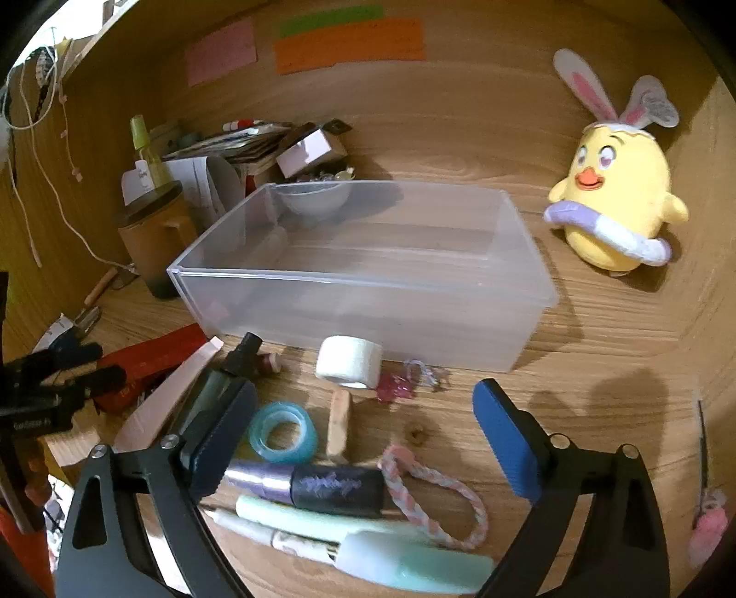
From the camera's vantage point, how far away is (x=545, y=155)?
28.8 cm

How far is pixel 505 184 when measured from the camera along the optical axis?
33.7 centimetres

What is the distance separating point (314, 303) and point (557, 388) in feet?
0.589

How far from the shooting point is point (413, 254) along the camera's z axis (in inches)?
11.48

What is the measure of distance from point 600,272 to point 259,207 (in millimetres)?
396

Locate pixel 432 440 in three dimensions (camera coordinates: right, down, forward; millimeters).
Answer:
(41, 81, 152)

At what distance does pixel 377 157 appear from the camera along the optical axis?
36.2 cm

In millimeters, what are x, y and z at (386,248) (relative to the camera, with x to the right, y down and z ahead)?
(25, -61, 303)

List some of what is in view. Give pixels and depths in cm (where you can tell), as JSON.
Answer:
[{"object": "clear plastic bin", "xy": [359, 275]}, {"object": "mint-green case", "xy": [414, 561]}, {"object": "white tape roll", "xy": [349, 361], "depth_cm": 15.9}, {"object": "braided pink cord", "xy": [437, 501]}, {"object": "yellow chick plush", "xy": [617, 207]}, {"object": "teal tape roll", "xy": [283, 433], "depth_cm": 16.3}]

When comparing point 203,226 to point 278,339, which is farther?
point 203,226

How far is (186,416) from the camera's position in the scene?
0.134m

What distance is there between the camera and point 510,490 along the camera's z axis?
0.394 ft

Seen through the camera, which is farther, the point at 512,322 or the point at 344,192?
the point at 344,192

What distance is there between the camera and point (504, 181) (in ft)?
1.103

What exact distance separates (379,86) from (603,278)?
36.4 centimetres

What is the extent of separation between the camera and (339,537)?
103 millimetres

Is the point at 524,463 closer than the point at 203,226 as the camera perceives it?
Yes

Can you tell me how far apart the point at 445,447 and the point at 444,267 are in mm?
178
